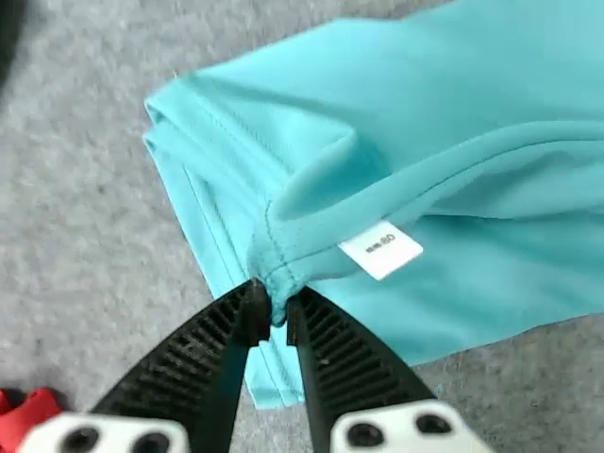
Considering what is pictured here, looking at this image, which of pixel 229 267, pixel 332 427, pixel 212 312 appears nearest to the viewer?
pixel 332 427

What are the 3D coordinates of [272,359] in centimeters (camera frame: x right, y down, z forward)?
(-0.8, 6.0, 18.7)

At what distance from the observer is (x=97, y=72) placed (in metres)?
0.187

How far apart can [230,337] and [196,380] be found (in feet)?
0.048

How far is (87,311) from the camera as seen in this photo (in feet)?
0.655

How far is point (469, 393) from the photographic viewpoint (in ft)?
0.638

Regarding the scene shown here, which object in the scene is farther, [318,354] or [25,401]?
[25,401]

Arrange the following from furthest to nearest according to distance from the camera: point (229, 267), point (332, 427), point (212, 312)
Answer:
point (229, 267) > point (212, 312) > point (332, 427)

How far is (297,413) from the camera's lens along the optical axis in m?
0.200

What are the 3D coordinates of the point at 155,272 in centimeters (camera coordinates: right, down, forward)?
(-6.2, 2.3, 19.6)

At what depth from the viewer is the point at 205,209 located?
18.3 centimetres

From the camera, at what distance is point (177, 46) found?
185 mm

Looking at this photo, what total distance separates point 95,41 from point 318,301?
0.152m

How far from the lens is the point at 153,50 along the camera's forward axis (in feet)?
0.609

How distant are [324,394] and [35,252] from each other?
16.8 cm

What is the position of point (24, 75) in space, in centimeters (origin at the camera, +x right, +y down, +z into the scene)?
(-11.7, -6.4, 18.9)

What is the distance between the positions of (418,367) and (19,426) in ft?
0.583

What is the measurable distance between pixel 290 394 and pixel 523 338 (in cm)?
10.6

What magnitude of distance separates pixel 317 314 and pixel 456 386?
0.119 metres

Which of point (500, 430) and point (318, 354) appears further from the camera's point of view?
point (500, 430)

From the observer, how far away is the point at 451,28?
165mm

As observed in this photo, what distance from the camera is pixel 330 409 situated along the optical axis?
8.2 centimetres

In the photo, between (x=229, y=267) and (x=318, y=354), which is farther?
(x=229, y=267)
